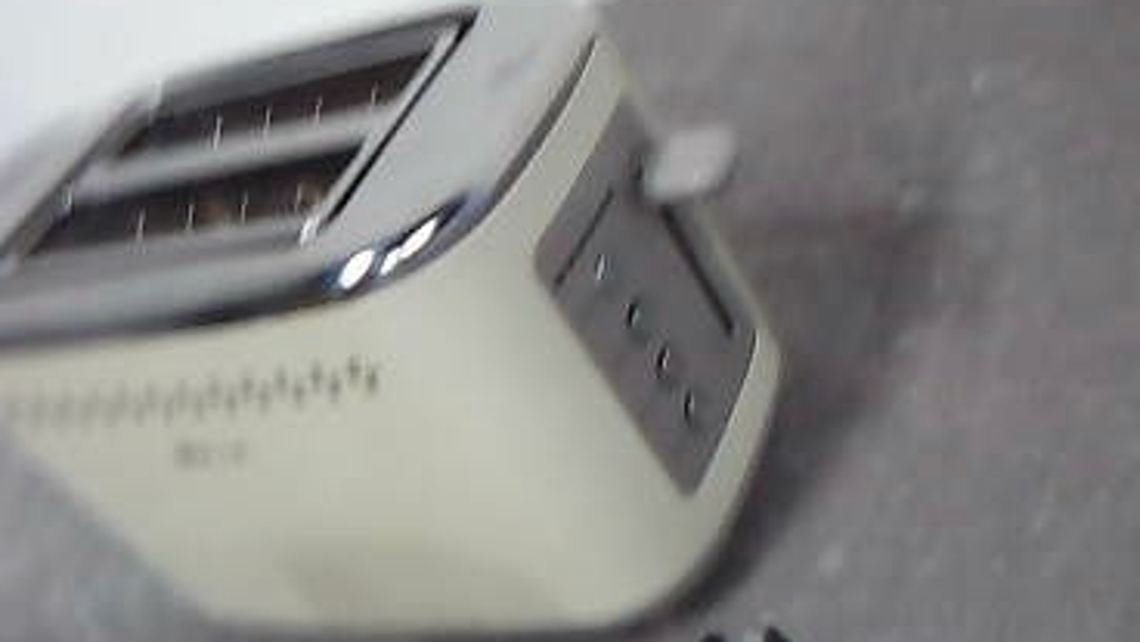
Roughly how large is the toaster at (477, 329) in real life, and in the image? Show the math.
Actual size ≈ 24.9 cm
Edge pixels: (16, 445), (734, 265)
Apparent size = √((734 − 16)² + (445 − 265)²) = 740 px
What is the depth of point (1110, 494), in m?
0.443
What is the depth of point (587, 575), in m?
0.444
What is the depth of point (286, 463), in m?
0.430
